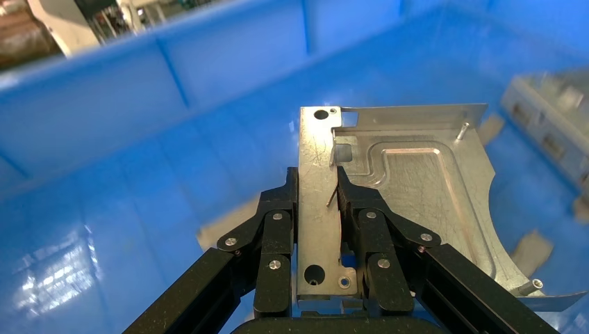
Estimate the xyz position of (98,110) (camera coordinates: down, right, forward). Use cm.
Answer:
(-5.8, -19.1, 29.1)

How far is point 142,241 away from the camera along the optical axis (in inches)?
9.66

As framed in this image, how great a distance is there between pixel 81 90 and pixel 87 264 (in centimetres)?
15.5

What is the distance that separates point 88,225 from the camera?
10.31 inches

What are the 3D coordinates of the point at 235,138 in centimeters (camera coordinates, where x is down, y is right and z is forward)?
(-3.3, -6.2, 31.6)

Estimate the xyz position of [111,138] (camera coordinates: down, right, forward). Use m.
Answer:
(-0.034, -0.190, 0.311)

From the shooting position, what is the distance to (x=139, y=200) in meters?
0.275

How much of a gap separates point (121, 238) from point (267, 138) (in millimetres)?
159

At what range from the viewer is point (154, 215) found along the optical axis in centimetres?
26.1

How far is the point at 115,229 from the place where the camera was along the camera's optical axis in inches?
10.08

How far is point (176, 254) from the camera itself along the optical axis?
0.235m

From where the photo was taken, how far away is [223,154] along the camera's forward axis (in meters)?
0.303

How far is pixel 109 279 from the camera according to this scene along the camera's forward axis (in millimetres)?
227

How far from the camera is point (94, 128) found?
0.298m
